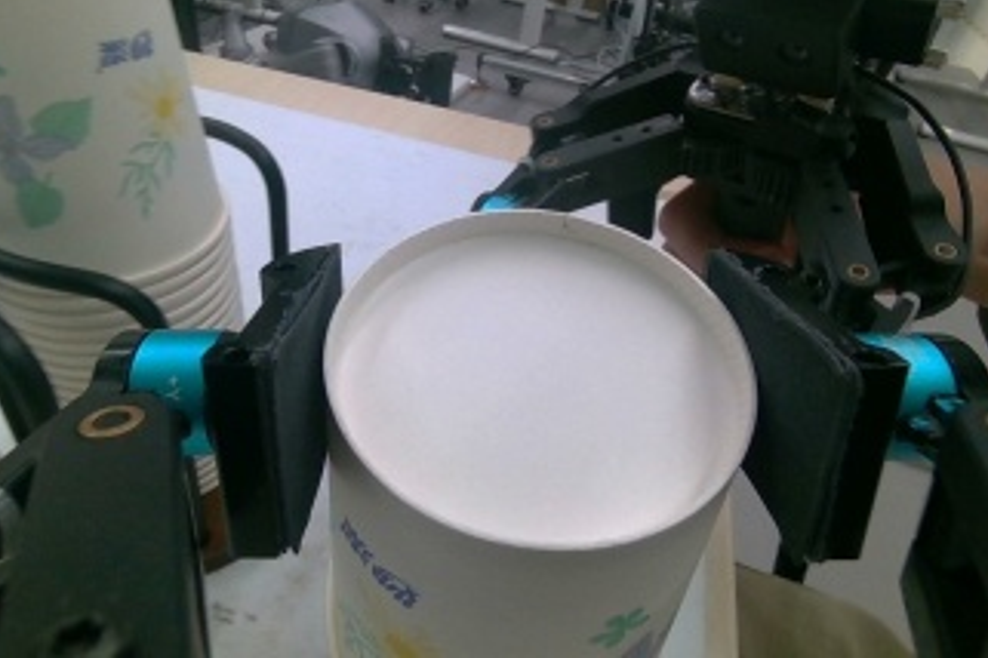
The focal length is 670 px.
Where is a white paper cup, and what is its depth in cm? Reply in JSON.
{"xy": [540, 385], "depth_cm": 8.5}
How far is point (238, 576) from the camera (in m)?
0.238
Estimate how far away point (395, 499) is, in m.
0.073
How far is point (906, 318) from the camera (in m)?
0.168
